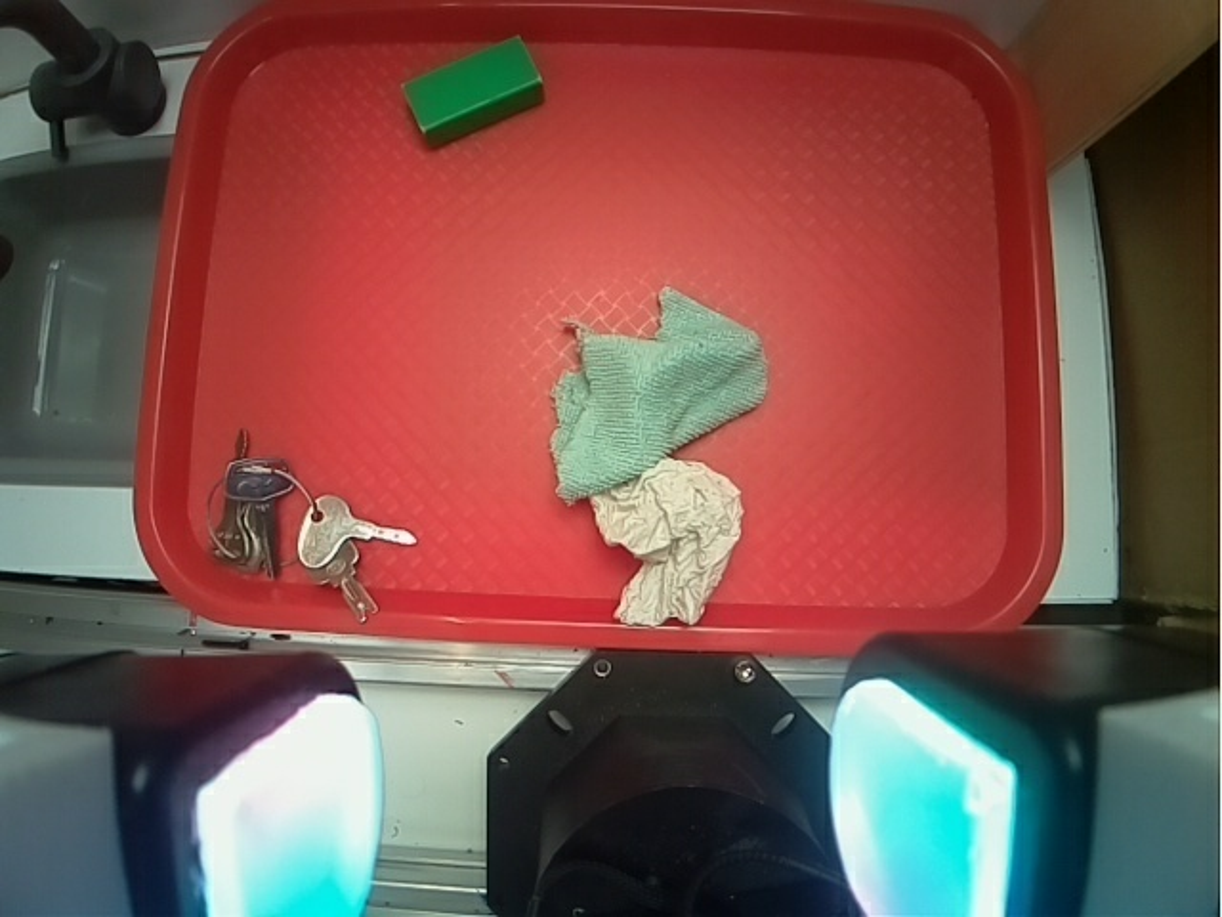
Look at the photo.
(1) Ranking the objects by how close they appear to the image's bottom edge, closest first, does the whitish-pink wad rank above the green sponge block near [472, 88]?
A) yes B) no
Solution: A
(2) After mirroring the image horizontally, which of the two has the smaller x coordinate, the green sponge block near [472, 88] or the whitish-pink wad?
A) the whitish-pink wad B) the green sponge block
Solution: A
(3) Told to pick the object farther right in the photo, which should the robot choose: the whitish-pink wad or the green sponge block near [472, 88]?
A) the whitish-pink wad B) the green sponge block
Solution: A
